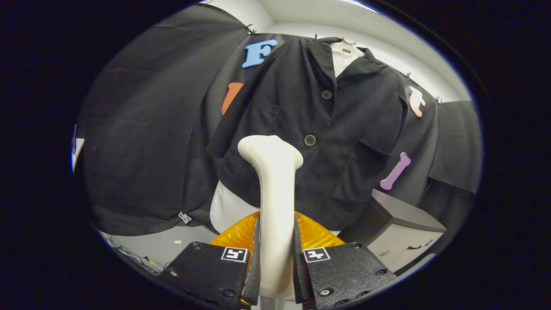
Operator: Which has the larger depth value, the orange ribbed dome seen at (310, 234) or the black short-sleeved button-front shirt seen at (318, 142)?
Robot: The black short-sleeved button-front shirt.
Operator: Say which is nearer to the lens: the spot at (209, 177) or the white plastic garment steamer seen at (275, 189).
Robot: The white plastic garment steamer seen at (275, 189).
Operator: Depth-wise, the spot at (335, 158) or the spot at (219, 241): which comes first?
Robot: The spot at (219, 241).
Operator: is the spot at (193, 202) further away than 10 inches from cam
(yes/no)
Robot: Yes.
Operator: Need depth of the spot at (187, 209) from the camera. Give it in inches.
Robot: ~33.8 inches.
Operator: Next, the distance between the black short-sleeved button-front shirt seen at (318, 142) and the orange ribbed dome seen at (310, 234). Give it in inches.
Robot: ~8.5 inches.
